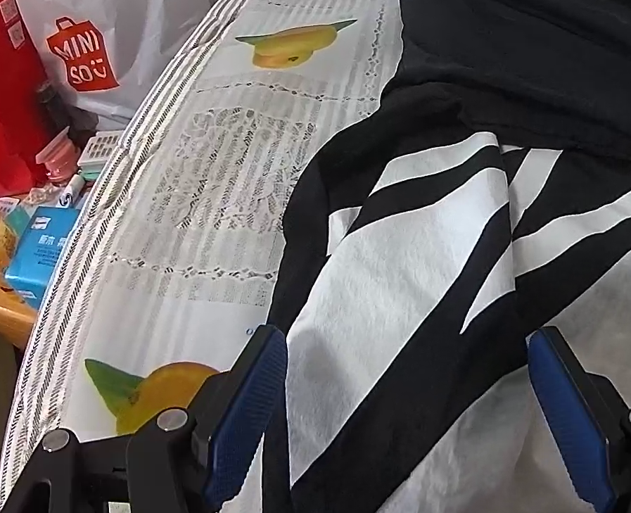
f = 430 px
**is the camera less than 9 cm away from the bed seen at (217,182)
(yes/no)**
No

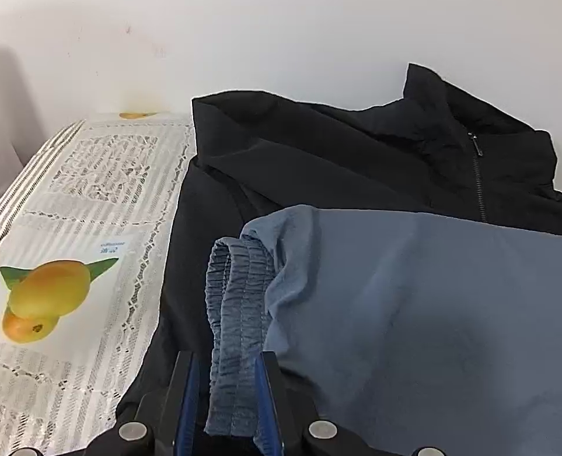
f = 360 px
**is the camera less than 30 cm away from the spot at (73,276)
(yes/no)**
Yes

